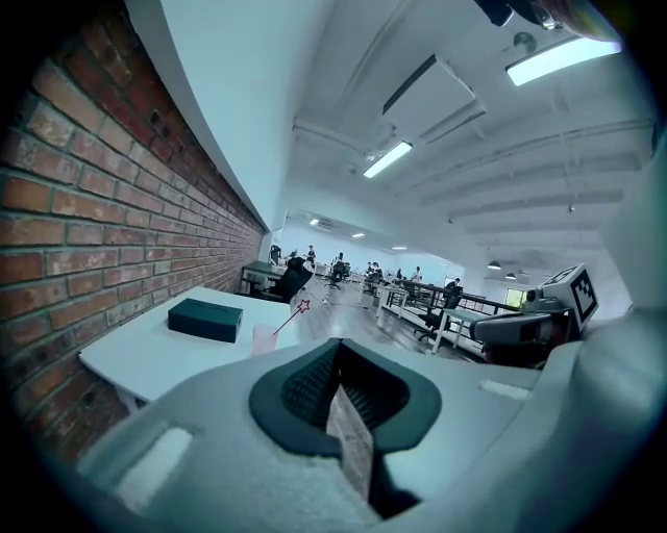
extra depth of the surface at 465,165 over the cup @ 263,340: 173 centimeters
direct distance the surface at 285,214–the cup @ 263,340: 327 centimeters
lens-to-surface at 437,161 distance: 241 centimeters
true distance the surface at 310,225 to the surface at 310,137: 248 centimeters
range to the surface at 285,214: 327 centimeters
nearest to cam (the surface at 310,225|the surface at 310,137): The surface at 310,137
camera-to-surface at 314,140 distance: 232 centimeters
3D dist the surface at 369,303 to the surface at 465,165: 419 centimeters
